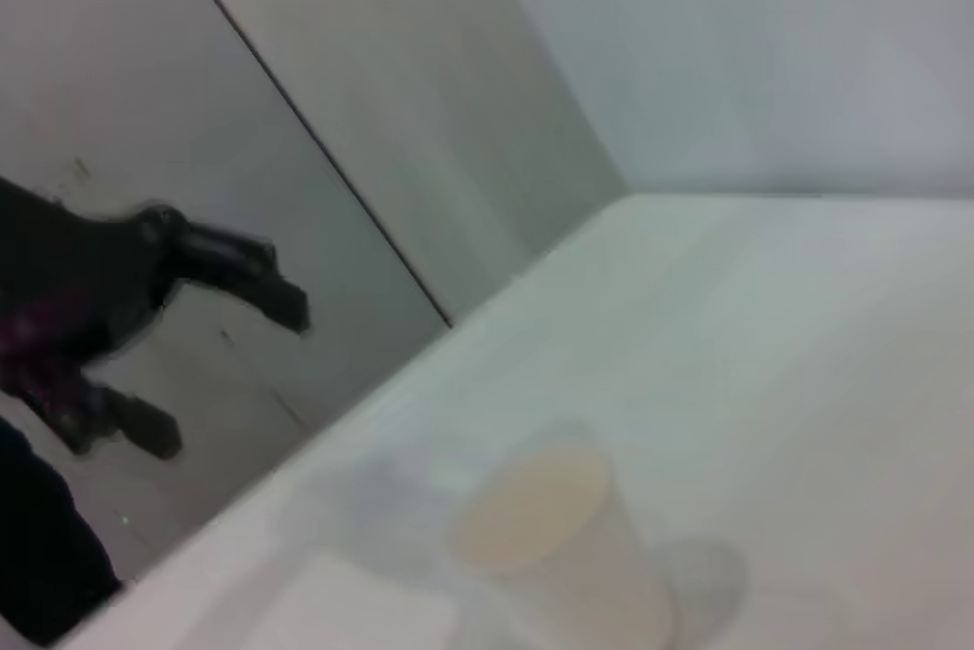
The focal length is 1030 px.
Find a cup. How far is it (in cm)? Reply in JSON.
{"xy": [575, 607], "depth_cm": 37.8}
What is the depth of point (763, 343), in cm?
55.5
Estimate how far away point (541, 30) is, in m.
0.81
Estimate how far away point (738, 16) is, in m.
0.62
